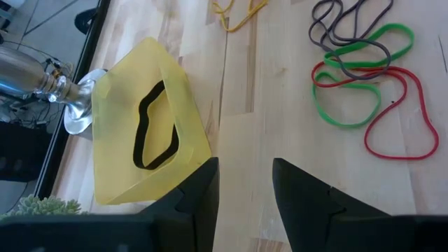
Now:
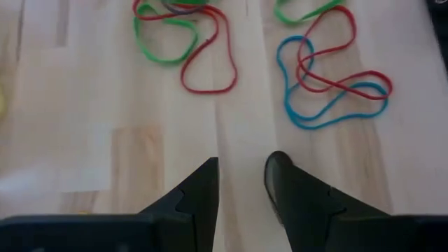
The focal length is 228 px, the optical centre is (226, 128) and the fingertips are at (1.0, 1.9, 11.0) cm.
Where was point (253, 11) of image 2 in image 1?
out of view
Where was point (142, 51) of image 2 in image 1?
[321, 116]
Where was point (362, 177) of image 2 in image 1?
out of view
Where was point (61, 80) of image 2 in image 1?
[251, 141]
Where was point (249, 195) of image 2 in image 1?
out of view
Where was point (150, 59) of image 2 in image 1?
[330, 123]
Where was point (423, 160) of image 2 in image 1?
out of view
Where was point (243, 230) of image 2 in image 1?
out of view
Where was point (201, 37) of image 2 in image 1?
[386, 99]
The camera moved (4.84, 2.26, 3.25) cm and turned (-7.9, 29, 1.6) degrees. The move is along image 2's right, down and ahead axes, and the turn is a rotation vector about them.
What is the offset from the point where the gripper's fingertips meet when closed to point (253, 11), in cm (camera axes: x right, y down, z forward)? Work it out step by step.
In image 1: out of view, so can't triangulate
Depth ≈ 19.9 cm
Right of the camera = (x − centre x) × depth / focal length = (253 − 226) × 19.9 / 228 = 2.4 cm
Down from the camera = (y − centre y) × depth / focal length = (11 − 128) × 19.9 / 228 = -10.2 cm
From the fingertips = (right, down, depth) − fingertips = (2.4, -10.2, 19.9) − (1.0, 1.9, 11.0) = (1.4, -12.1, 8.9) cm
If I closed now, would that point be between the fingertips? no
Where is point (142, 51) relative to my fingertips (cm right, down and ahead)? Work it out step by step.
In image 1: (321, 116)
Lens distortion: small
With the camera's turn undone = (321, 116) rotated by (7.9, -29, -1.6) degrees = (200, 84)
Parallax in x = 200 − 142 = 58 px
Pixels from centre = 200 − 226 = -26 px
Depth = (focal length × move right − pixels from centre × move ahead) / parallax = (228 × 4.84 − (-26) × 3.25) / 58 = (1103.52 − (-84.5)) / 58 = 1188.02 / 58 = 20.5 cm
Right of the camera = (x − centre x) × depth / focal length = (142 − 226) × 20.5 / 228 = -7.6 cm
Down from the camera = (y − centre y) × depth / focal length = (51 − 128) × 20.5 / 228 = -6.9 cm
From the fingertips = (right, down, depth) − fingertips = (-7.6, -6.9, 20.5) − (1.0, 1.9, 11.0) = (-8.6, -8.8, 9.5) cm
If I closed now, would that point be between the fingertips? no
